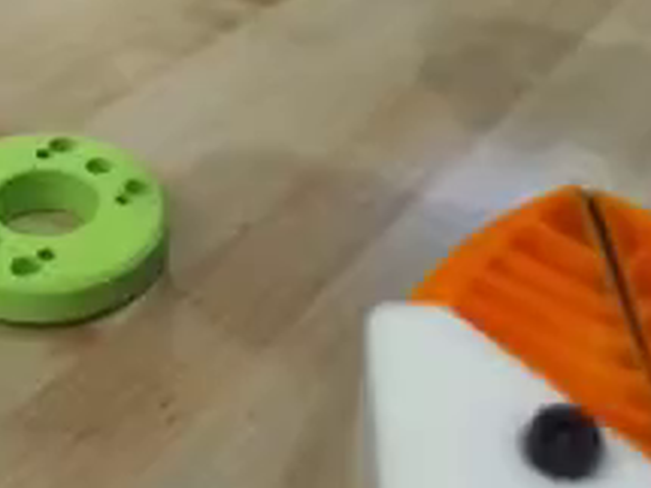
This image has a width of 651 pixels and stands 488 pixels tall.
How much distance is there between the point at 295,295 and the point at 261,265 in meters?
0.020

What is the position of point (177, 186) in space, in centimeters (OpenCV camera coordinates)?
(-6.1, -2.4, 44.9)

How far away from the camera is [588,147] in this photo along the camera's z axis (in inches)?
20.10

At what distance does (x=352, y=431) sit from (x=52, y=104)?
0.211 meters

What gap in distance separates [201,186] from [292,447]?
135mm

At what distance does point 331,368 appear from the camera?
1.263 feet

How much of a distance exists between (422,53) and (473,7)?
6.4 cm

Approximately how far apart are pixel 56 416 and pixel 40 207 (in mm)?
98

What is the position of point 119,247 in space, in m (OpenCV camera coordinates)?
(-0.072, 0.001, 0.386)

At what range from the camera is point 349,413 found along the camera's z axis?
14.58 inches

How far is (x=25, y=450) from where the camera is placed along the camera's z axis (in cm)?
34.2

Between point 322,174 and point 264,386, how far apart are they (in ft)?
0.403

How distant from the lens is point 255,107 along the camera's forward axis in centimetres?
49.8

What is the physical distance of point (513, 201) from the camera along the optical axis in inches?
18.57

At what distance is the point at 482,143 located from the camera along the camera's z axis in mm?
501

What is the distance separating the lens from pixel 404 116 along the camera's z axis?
1.672 feet

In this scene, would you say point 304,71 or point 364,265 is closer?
point 364,265

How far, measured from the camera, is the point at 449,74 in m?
0.543

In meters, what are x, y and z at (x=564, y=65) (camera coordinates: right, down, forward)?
(0.123, -0.092, 0.564)
